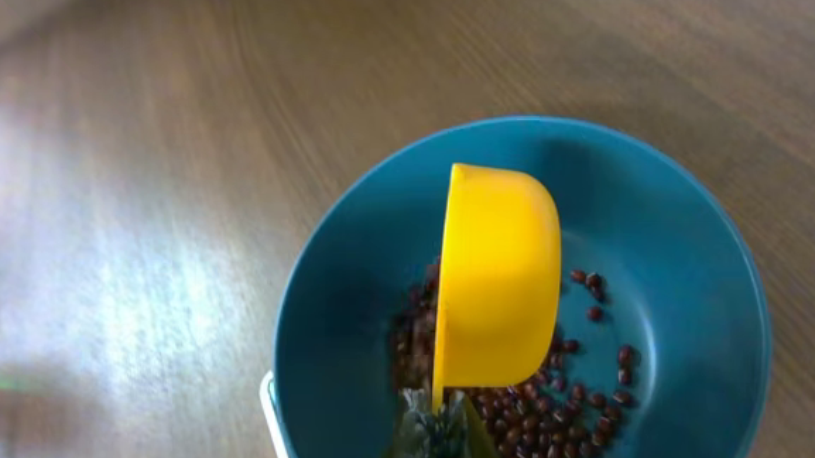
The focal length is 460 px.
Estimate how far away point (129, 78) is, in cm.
51.5
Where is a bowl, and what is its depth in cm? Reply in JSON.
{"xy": [651, 233], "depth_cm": 18.6}
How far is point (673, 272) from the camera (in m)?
0.179
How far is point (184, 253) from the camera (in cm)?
35.5
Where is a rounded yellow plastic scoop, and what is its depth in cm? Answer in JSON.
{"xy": [500, 259], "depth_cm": 10.4}
